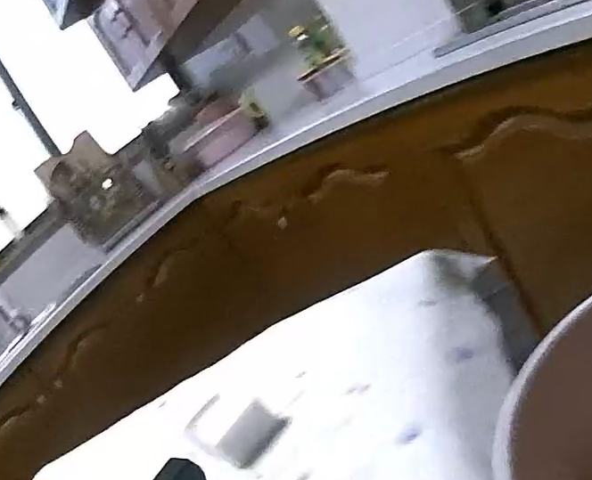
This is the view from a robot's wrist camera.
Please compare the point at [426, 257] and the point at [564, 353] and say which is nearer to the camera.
point at [564, 353]
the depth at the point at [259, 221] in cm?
144.6
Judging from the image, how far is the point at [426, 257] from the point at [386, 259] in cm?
64.0
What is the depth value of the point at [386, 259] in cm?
114.4
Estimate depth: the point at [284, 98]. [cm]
184.6
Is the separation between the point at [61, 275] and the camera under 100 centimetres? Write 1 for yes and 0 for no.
0
